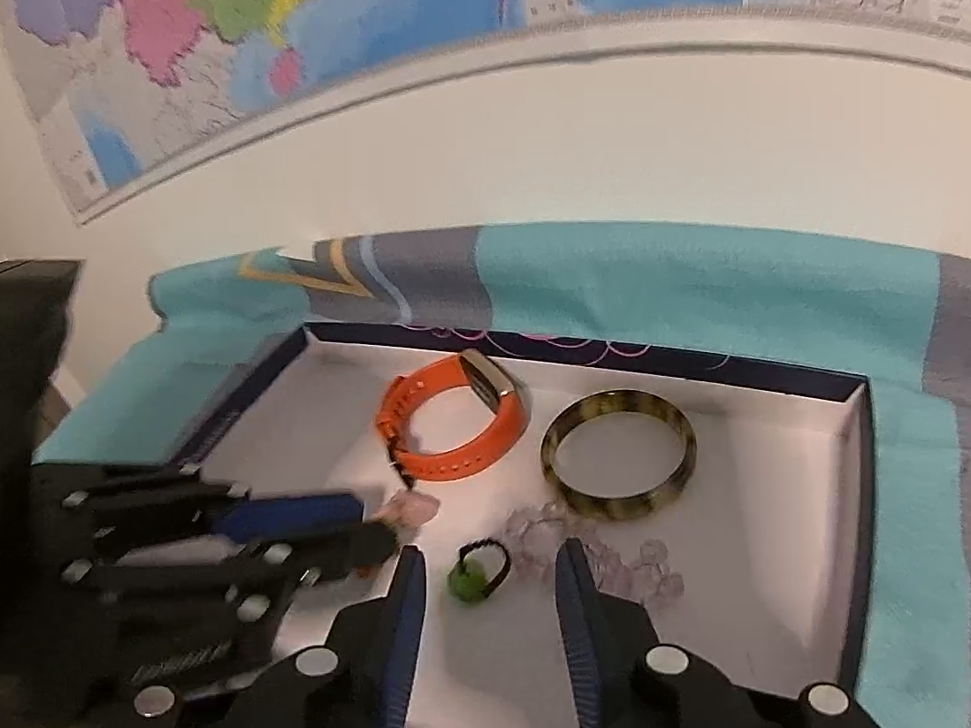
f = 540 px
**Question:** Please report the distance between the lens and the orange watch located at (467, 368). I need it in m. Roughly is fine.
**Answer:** Approximately 0.25 m

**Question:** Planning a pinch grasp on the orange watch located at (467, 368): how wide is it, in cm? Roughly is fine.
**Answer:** Approximately 6 cm

